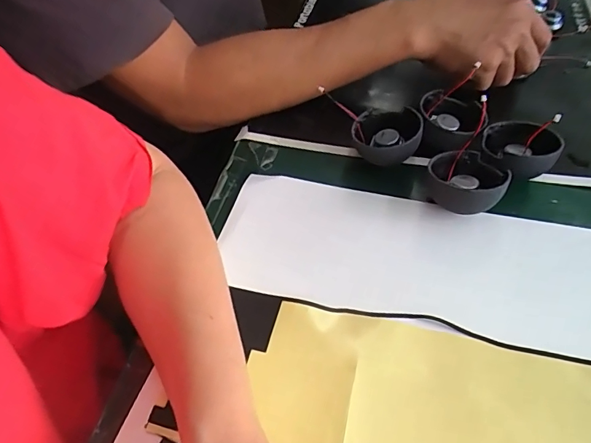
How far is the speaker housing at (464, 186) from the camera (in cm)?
36.7
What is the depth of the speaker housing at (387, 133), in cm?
40.6
